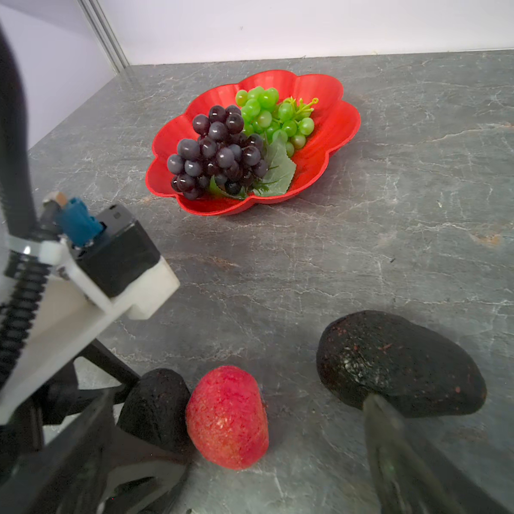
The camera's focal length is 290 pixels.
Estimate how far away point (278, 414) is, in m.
0.209
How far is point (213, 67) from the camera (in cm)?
59.5
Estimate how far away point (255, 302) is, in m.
0.265
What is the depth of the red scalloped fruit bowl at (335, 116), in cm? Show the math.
True size: about 24.5 cm
Edges: (146, 178), (355, 108)
Size in pixels = sqrt((355 - 146)^2 + (178 - 108)^2) = 220 px
Distance from the camera = focal length * true size / size in pixels = 290 * 24.5 / 220 = 32.3 cm
